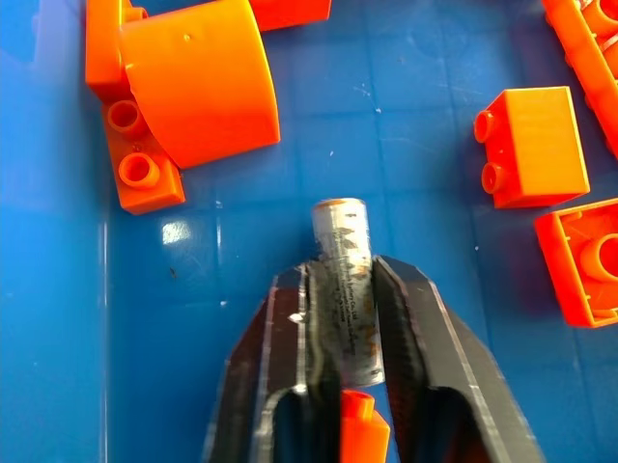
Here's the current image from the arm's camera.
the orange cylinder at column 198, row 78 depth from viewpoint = 0.086 m.
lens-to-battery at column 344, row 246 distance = 0.095 m.
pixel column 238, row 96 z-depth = 0.090 m.
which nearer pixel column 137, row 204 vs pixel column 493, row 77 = Pixel column 137, row 204.
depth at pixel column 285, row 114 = 0.117 m.
